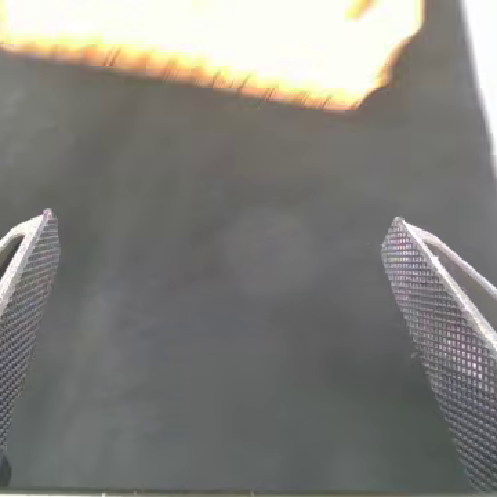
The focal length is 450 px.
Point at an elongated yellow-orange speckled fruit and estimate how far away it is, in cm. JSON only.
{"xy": [303, 53], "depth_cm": 41.7}
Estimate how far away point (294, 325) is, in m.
0.341
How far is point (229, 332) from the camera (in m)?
0.336
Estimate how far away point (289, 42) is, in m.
0.418
